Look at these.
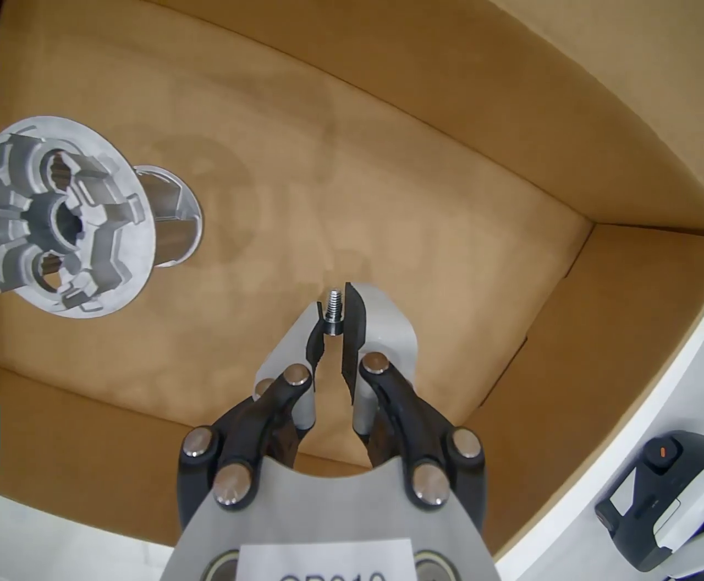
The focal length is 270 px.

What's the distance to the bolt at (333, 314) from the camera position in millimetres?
120 mm
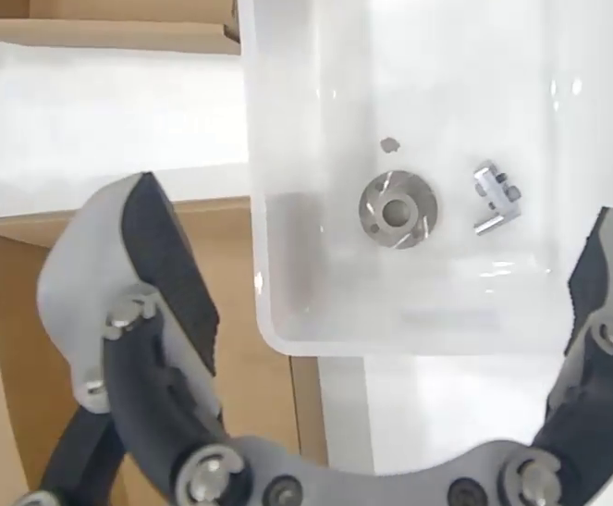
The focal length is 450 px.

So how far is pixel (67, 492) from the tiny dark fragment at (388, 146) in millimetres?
267 mm
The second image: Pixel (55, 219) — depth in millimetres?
313 mm
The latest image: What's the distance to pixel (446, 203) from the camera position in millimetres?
303 mm
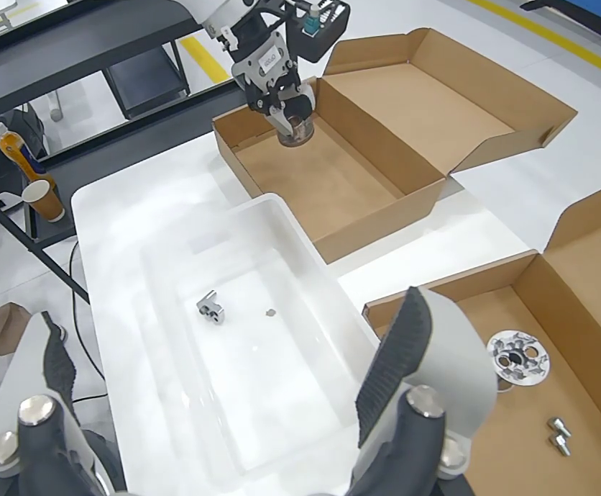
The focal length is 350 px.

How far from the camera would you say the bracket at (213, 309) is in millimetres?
443 mm
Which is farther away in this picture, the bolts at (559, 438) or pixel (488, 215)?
pixel (488, 215)
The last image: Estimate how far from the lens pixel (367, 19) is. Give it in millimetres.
1994 mm
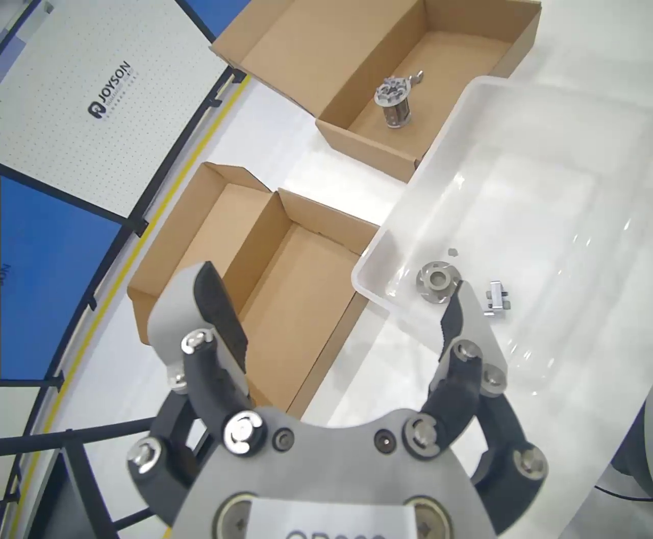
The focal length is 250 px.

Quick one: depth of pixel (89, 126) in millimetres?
1242 mm
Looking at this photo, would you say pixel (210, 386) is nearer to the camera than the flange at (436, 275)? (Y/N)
Y
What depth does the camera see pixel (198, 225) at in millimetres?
521 mm
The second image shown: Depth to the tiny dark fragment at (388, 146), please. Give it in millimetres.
302 mm
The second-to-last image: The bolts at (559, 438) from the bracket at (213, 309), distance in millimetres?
401 mm
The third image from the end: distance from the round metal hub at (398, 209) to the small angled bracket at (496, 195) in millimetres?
68 mm
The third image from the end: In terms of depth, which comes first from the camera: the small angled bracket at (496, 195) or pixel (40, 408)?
the small angled bracket at (496, 195)
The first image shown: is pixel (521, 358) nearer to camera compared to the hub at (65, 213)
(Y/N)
N
